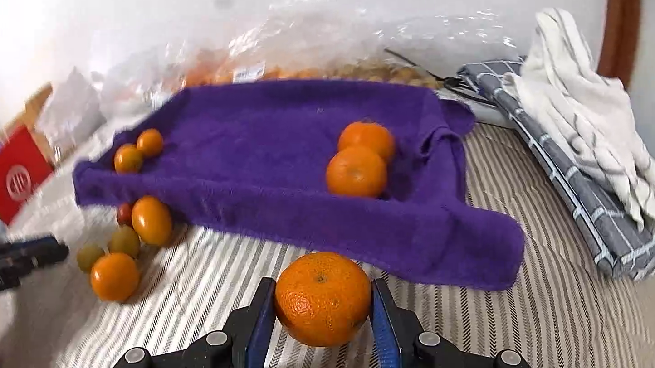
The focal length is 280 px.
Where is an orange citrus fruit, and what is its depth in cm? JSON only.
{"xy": [374, 136], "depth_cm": 19.2}
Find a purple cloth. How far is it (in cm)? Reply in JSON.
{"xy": [245, 156], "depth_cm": 24.5}
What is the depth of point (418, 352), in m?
0.072
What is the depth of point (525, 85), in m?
0.206
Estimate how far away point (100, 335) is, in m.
0.125
